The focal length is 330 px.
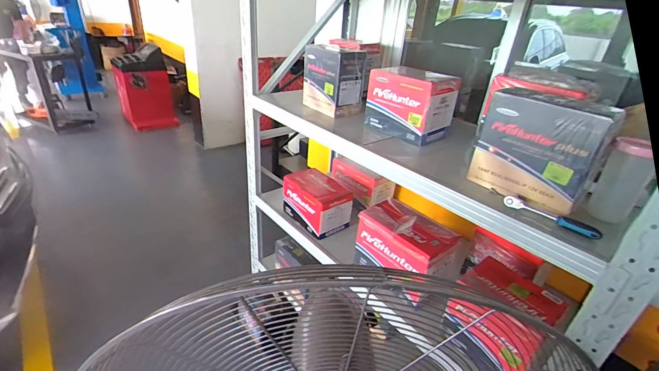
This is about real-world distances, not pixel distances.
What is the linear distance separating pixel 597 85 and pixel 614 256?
0.498m

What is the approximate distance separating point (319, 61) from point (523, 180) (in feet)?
2.627

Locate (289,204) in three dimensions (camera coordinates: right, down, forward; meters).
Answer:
(-0.180, 0.084, 1.504)

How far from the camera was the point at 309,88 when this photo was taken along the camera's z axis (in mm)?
1315

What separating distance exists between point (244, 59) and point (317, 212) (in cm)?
71.9

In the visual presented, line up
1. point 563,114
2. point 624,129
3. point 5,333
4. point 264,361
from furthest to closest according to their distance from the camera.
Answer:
point 5,333
point 624,129
point 563,114
point 264,361

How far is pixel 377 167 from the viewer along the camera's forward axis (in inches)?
39.43

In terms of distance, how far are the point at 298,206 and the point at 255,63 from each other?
2.056ft

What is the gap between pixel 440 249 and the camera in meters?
1.084

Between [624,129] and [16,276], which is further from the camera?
[16,276]

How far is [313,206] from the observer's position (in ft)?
4.527

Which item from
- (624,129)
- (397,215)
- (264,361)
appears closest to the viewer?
(264,361)

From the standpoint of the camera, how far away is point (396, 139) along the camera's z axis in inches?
44.53

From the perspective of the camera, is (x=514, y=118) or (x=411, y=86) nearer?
(x=514, y=118)

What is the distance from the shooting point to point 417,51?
5.171 ft

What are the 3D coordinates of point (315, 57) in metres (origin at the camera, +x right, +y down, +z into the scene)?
(-0.053, -0.476, 1.244)

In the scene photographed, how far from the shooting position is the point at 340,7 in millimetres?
1602

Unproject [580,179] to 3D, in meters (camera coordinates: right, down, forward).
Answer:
(0.530, -0.012, 0.704)

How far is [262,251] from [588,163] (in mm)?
1502

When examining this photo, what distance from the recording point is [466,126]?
4.265ft

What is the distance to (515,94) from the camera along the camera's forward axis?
0.766 meters

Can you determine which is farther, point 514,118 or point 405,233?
point 405,233

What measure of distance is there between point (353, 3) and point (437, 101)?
0.820 m
